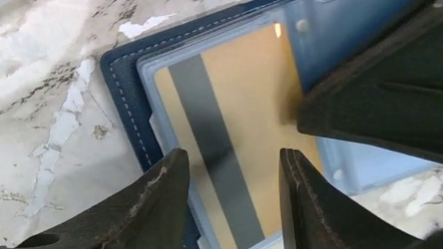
How far must the fingertips go to be at the gold credit card seen at (249, 93)?

1.2 inches

Left or right: where is the navy card holder seen at (126, 109) relative to the jaws?

Left

Along the approach axis only, how far from the fingertips to the navy card holder seen at (126, 109)?

0.7 inches

